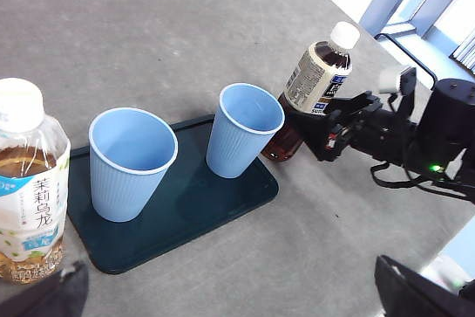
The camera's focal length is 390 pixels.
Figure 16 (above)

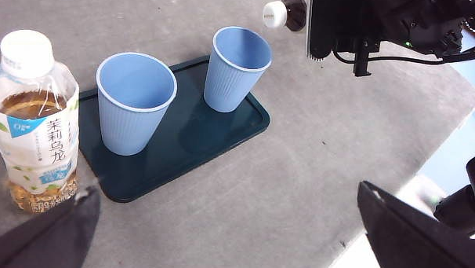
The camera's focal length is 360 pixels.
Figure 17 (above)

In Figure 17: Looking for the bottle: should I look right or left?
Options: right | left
left
